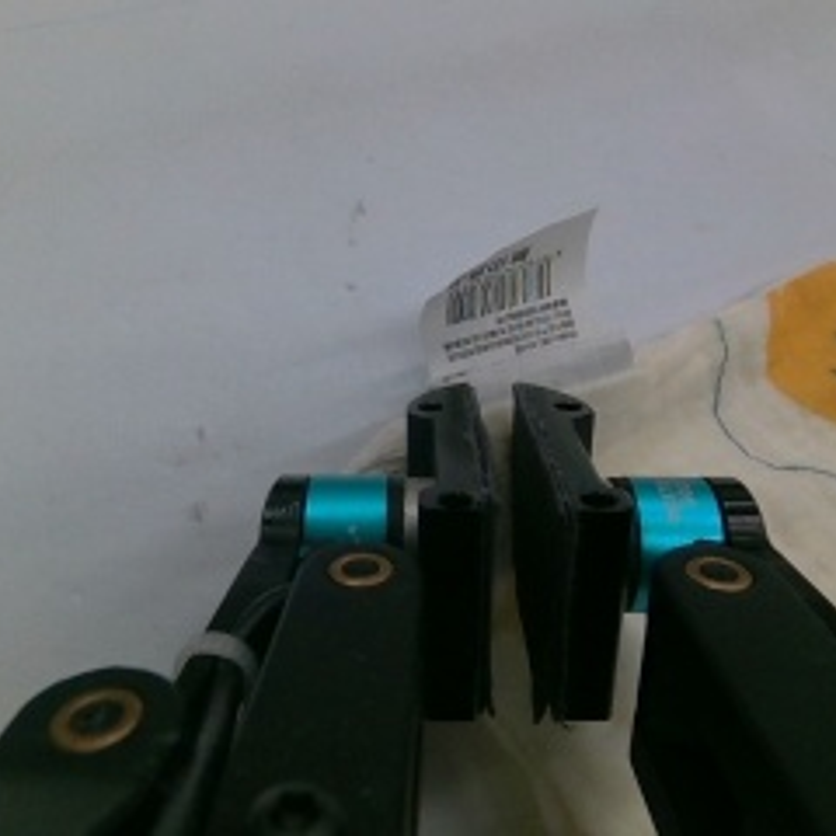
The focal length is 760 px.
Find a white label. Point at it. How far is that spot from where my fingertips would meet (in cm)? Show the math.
Where the fingertips would meet: at (482, 468), depth: about 11.4 cm
White label: at (513, 329), depth: about 10.8 cm
Ahead = object depth - fingertip depth = 10.8 - 11.4 = -0.6 cm
Right of the fingertips: about 0.4 cm
Down from the fingertips: about -2.0 cm
Distance = sqrt(ahead^2 + right^2 + down^2) = sqrt((-0.6)^2 + 0.4^2 + (-2.0)^2) = 2.1 cm
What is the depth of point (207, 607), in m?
0.102
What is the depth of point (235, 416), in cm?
11.5
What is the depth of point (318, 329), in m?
0.125
